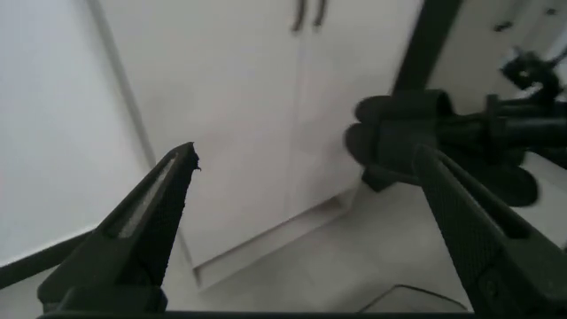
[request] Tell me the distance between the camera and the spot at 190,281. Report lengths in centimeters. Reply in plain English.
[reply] Somewhere near 54.7 centimetres.
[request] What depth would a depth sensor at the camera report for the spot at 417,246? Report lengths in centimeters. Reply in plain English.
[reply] About 81.0 centimetres.
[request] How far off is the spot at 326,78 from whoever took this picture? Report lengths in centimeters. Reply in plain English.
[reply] It's roughly 42.9 centimetres from the lens.
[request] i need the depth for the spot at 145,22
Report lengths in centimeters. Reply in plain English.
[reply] Around 24.4 centimetres.
